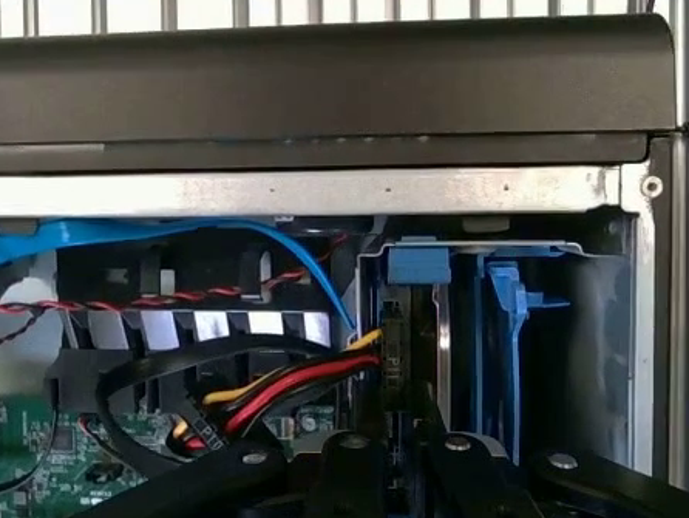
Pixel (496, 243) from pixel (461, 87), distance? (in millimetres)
Measured point to point, pixel (496, 243) and pixel (461, 87) are 43 millimeters apart.

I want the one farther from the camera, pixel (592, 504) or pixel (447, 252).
Between pixel (592, 504) and pixel (447, 252), the object deeper in the scene is pixel (447, 252).

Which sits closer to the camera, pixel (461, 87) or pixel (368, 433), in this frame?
Comparing how far pixel (461, 87) and pixel (368, 433) are from the camera, the nearer is pixel (368, 433).

